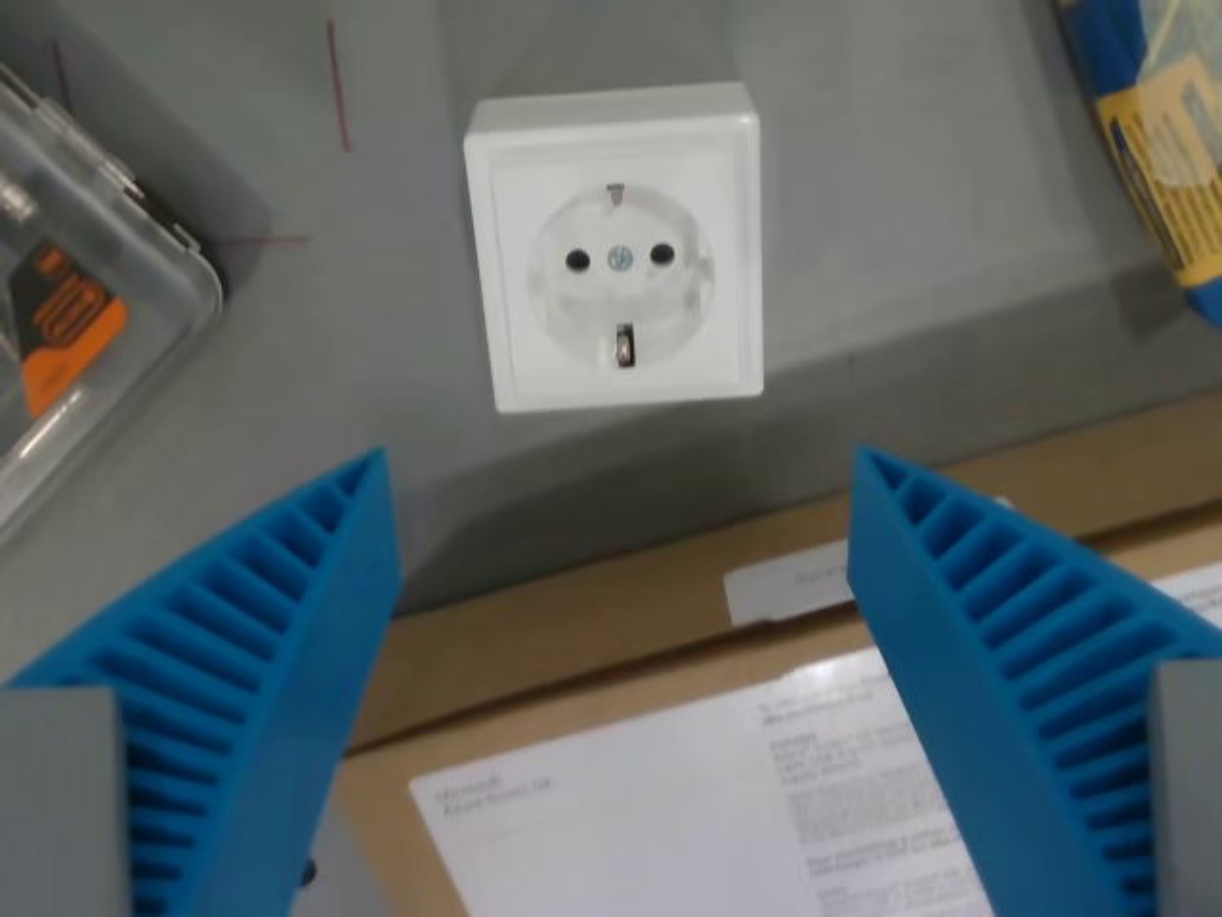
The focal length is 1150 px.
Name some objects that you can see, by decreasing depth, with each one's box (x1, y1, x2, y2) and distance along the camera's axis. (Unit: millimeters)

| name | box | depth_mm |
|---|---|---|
| brown cardboard box | [351, 394, 1222, 749] | 303 |
| brown cardboard box | [334, 502, 1222, 917] | 286 |
| clear plastic case | [0, 65, 223, 537] | 271 |
| white power socket | [466, 84, 764, 413] | 257 |
| blue and yellow package | [1058, 0, 1222, 327] | 249 |

